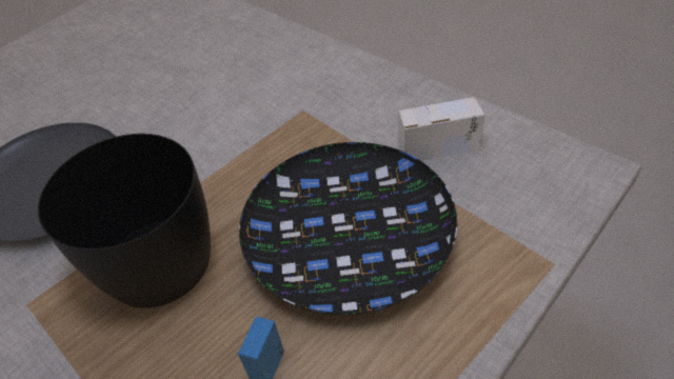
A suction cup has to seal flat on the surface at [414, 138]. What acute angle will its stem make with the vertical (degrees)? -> 90
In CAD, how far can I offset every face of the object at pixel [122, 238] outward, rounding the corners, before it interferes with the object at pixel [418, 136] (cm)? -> 24
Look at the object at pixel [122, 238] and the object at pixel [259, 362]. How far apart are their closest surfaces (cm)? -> 10
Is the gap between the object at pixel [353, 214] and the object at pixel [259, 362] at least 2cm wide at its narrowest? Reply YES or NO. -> YES
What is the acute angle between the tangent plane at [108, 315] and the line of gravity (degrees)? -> 90
